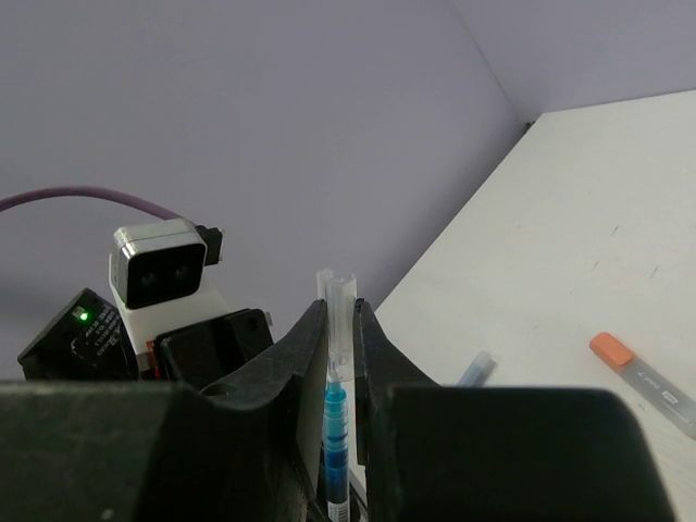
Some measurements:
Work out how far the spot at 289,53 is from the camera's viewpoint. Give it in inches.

Around 25.9 in.

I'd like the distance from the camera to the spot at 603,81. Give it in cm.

68.0 cm, roughly.

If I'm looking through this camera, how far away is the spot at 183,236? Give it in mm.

Maybe 225 mm.

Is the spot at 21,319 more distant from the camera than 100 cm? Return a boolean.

false

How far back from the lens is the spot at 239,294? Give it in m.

About 0.680 m from the camera.

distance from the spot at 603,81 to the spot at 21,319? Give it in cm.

roughly 92.6 cm

